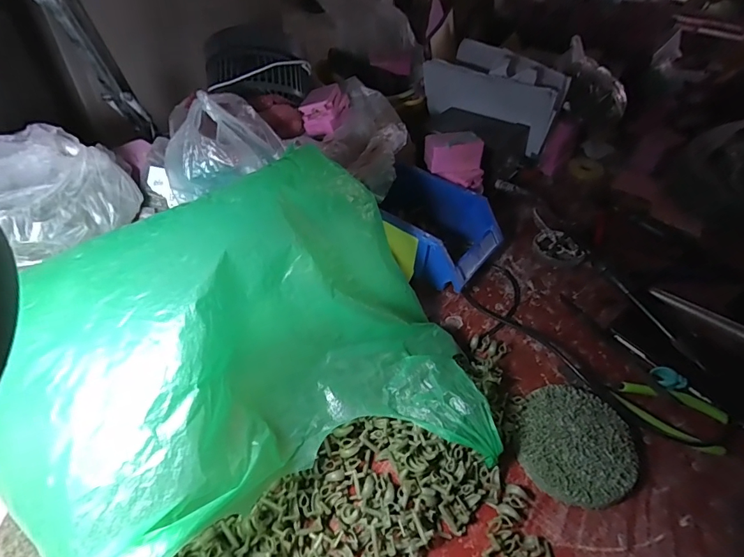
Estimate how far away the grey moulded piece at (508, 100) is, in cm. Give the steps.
Edge pixels: (424, 62), (554, 118)
Actual span ≈ 23.9 cm
Span in pixels = √((554 − 424)² + (118 − 62)²) = 142 px
Focal length ≈ 420 px
Distance = focal length × actual span ÷ span in pixels = 420 × 23.9 ÷ 142 = 70.7 cm
